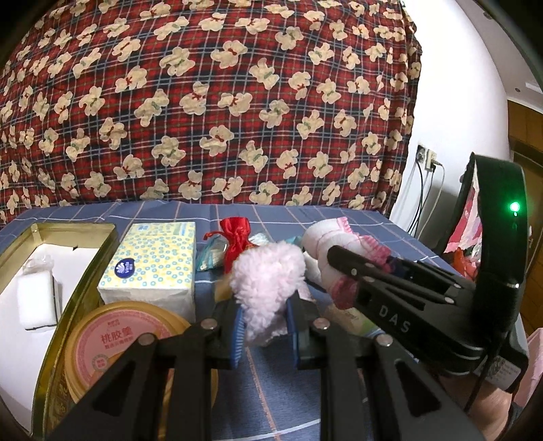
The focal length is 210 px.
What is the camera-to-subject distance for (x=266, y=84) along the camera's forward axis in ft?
1.248

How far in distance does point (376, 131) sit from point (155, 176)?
24.74 inches

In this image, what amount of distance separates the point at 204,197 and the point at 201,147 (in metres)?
0.126

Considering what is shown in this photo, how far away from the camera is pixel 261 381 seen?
13.8cm

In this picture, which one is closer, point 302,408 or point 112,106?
point 302,408

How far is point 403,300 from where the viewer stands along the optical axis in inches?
3.12

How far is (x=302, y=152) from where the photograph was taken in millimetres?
498

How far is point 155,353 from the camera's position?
0.193ft

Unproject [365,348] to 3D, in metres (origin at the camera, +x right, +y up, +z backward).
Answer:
(0.039, -0.045, -0.064)

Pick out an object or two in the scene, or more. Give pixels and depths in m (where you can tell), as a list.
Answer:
- gold tin tray [73,234]
- teal cloth [210,253]: 0.252 m
- round pink-lidded tin [119,339]: 0.097 m
- tissue box [153,261]: 0.174 m

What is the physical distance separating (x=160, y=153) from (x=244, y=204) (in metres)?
0.238

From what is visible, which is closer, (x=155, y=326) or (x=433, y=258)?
(x=155, y=326)

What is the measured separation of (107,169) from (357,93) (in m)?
0.666

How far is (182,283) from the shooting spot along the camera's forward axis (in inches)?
6.31

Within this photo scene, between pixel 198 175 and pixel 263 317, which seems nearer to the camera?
pixel 263 317

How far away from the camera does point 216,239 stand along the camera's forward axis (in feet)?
0.840

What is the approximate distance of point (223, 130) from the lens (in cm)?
40.9

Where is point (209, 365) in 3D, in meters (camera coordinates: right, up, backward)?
(-0.020, -0.047, -0.061)
